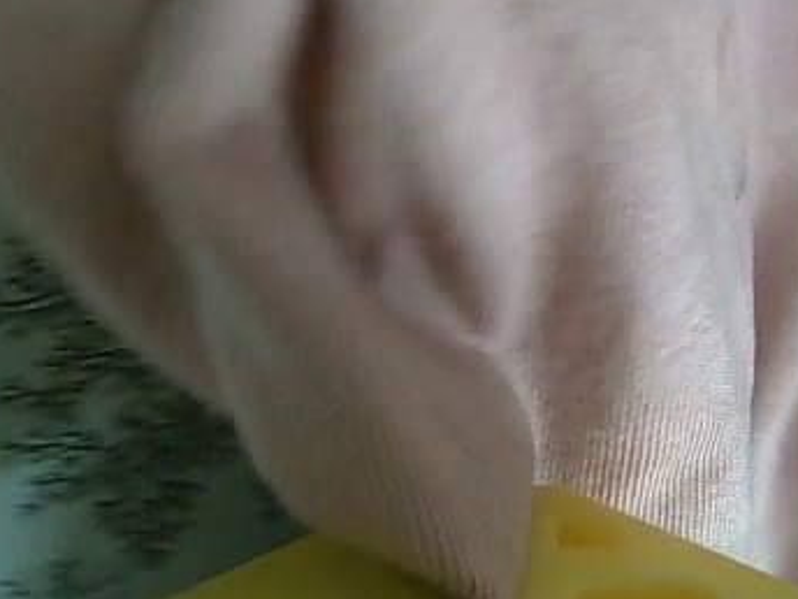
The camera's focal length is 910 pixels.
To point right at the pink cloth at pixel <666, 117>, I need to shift 2.1 cm right and 3.6 cm up.
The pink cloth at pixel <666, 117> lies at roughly 10.2 cm from the camera.
